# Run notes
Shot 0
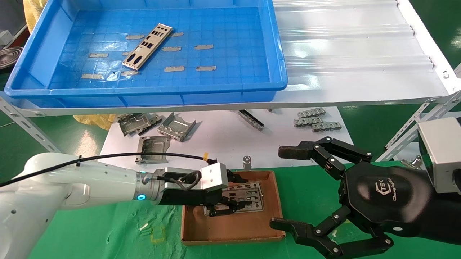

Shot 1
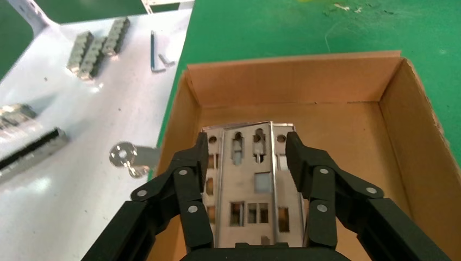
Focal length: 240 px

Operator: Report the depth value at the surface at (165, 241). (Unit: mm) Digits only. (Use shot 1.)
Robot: 174
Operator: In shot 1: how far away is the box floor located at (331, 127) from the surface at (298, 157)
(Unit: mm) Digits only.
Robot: 99
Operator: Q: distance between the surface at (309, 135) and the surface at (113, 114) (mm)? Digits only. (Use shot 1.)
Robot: 347
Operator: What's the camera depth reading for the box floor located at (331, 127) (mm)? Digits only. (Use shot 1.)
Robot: 216
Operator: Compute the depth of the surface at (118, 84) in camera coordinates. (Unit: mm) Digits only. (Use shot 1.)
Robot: 458
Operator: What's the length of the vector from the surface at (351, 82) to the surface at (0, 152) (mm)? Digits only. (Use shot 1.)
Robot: 555
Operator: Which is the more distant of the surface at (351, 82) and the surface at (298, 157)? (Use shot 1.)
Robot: surface at (351, 82)
